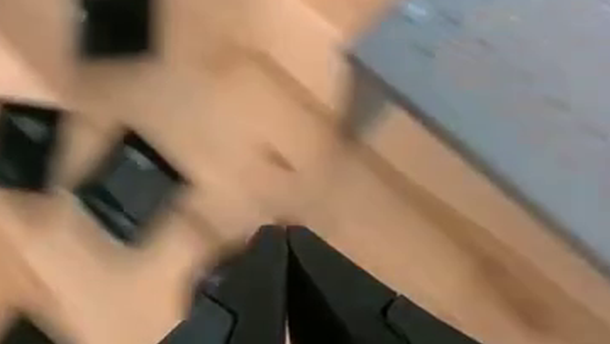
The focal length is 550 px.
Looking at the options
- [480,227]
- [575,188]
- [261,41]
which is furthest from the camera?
[261,41]

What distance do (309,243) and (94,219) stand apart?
12.06 inches

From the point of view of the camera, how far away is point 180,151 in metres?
0.371

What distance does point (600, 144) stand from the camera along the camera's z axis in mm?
205

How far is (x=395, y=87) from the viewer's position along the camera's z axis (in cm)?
21.2

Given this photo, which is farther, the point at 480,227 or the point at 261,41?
the point at 261,41

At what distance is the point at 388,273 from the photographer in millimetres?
352

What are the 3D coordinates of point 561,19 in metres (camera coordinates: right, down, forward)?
(0.094, -0.056, 0.213)

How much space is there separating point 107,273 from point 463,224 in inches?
9.14

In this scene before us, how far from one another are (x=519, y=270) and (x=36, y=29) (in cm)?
37.1

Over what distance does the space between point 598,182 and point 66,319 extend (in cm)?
31.8

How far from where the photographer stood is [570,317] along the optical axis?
34.2cm

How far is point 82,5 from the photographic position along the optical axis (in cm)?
38.8

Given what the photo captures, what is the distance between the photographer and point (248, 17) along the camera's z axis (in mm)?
384

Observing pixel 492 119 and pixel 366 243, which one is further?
pixel 366 243

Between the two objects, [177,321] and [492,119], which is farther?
[177,321]

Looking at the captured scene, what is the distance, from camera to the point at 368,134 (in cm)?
36.6

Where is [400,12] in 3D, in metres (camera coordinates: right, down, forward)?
(0.036, -0.061, 0.216)

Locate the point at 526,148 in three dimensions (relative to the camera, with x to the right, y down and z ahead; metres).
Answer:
(0.078, -0.009, 0.206)

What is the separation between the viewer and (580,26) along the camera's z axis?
212 millimetres

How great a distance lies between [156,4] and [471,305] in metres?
0.292

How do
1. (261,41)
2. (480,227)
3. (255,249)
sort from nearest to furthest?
(255,249) → (480,227) → (261,41)

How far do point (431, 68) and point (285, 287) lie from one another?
0.495 ft
